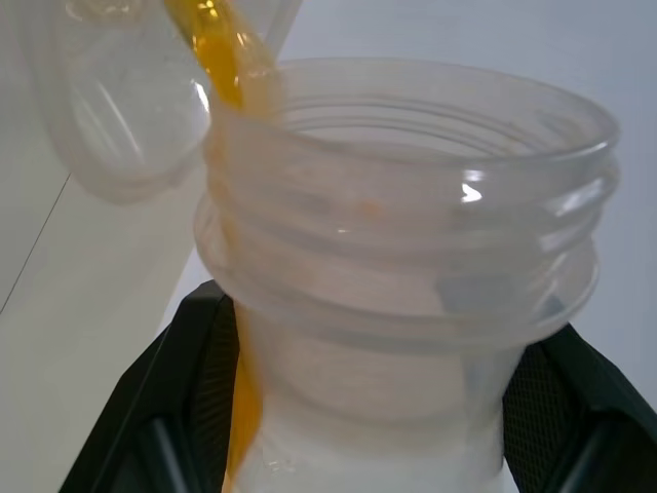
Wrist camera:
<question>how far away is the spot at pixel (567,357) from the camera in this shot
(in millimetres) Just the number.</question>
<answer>68</answer>
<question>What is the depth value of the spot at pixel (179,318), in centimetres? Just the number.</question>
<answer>7.8</answer>
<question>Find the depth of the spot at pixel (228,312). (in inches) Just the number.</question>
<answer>2.9</answer>
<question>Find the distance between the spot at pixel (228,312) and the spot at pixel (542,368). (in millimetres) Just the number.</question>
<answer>56</answer>
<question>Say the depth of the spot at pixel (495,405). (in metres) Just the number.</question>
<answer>0.075</answer>
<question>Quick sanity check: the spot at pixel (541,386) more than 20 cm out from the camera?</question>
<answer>nope</answer>
